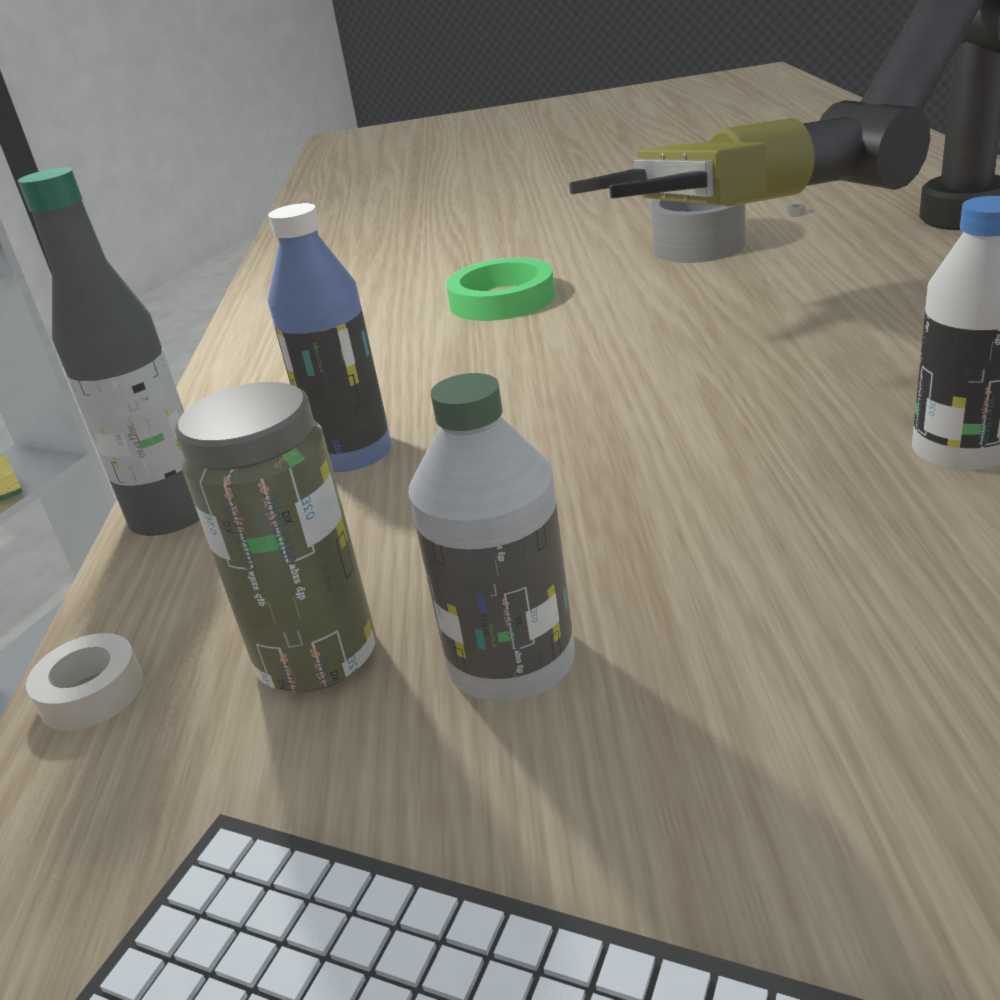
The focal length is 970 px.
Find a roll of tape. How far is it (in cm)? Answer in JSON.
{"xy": [91, 695], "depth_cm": 49.2}
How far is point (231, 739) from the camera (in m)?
0.48
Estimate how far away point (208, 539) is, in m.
0.46
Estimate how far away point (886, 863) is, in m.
0.37
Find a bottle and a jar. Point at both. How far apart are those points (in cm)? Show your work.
Bottle: pixel (491, 547), depth ~ 42.5 cm
Jar: pixel (277, 533), depth ~ 44.3 cm
Gap in the image plane ~ 9.8 cm
Depth gap = 44.3 - 42.5 = 1.8 cm
Total distance = sqrt(gap in the image plane**2 + depth gap**2) = sqrt(9.8**2 + 1.8**2) = 10.0 cm
